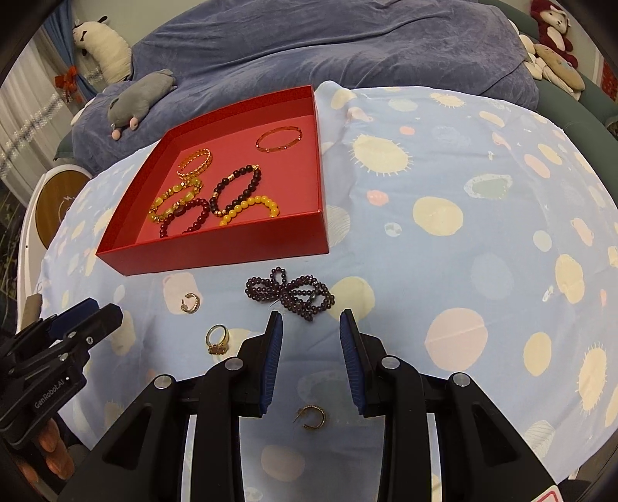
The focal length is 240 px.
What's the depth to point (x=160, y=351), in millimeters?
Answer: It's 167 millimeters away.
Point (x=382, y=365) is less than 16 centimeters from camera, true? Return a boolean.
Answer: True
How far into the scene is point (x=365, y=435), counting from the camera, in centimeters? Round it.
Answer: Close to 12 centimeters.
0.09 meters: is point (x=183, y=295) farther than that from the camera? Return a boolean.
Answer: True
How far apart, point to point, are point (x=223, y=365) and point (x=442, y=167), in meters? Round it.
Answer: The distance is about 0.26 meters.
